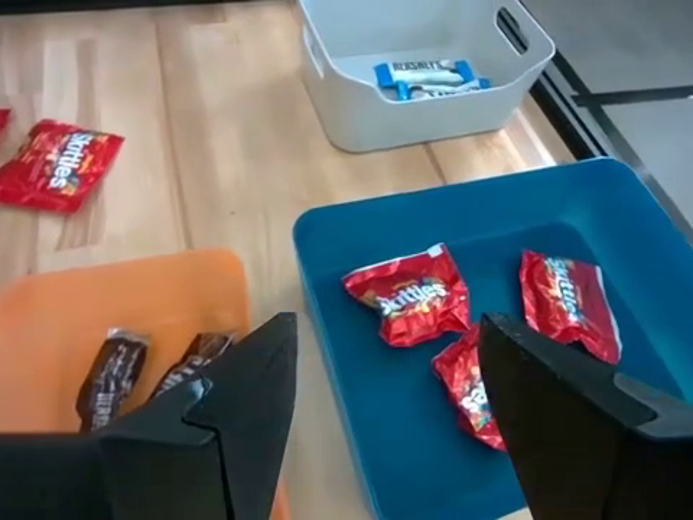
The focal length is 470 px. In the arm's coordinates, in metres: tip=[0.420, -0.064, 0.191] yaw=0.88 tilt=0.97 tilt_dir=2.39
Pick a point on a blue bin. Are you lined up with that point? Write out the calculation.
Blue bin: pixel (578, 210)
Spot straight below the gripper: (344, 481)
Error right in the image ≈ 0.183 m
Error up in the image ≈ 0.199 m
Image right, in the arm's axes = (cos(yaw), sin(yaw)) = (cos(0.88), sin(0.88)) = (0.637, 0.771)
Image up, in the arm's axes = (-sin(yaw), cos(yaw)) = (-0.771, 0.637)
Move = error right × image right + error up × image up = 0.183 × (0.637, 0.771) + 0.199 × (-0.771, 0.637) = (-0.037, 0.268) m
Goal = tip + move = (0.420, -0.064) + (-0.037, 0.268) = (0.383, 0.204) m
Length of the move = √((-0.037)² + 0.268²) = 0.271 m
Lined up (within 0.02 m)? 0.271 ≥ 0.02, so no
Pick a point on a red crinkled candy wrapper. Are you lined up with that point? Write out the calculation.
Red crinkled candy wrapper: pixel (410, 286)
Spot straight below the gripper: (344, 481)
Error right in the image ≈ 0.041 m
Error up in the image ≈ 0.120 m
Image right, in the arm's axes = (cos(yaw), sin(yaw)) = (cos(0.88), sin(0.88)) = (0.637, 0.771)
Image up, in the arm's axes = (-sin(yaw), cos(yaw)) = (-0.771, 0.637)
Move = error right × image right + error up × image up = 0.041 × (0.637, 0.771) + 0.120 × (-0.771, 0.637) = (-0.066, 0.108) m
Goal = tip + move = (0.420, -0.064) + (-0.066, 0.108) = (0.354, 0.044) m
Length of the move = √((-0.066)² + 0.108²) = 0.127 m
Lined up (within 0.02 m)? 0.127 ≥ 0.02, so no
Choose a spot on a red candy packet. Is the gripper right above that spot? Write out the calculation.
Red candy packet: pixel (455, 363)
Spot straight below the gripper: (344, 481)
Error right in the image ≈ 0.067 m
Error up in the image ≈ 0.067 m
Image right, in the arm's axes = (cos(yaw), sin(yaw)) = (cos(0.88), sin(0.88)) = (0.637, 0.771)
Image up, in the arm's axes = (-sin(yaw), cos(yaw)) = (-0.771, 0.637)
Move = error right × image right + error up × image up = 0.067 × (0.637, 0.771) + 0.067 × (-0.771, 0.637) = (-0.009, 0.094) m
Goal = tip + move = (0.420, -0.064) + (-0.009, 0.094) = (0.411, 0.030) m
Length of the move = √((-0.009)² + 0.094²) = 0.094 m
Lined up (within 0.02 m)? 0.094 ≥ 0.02, so no
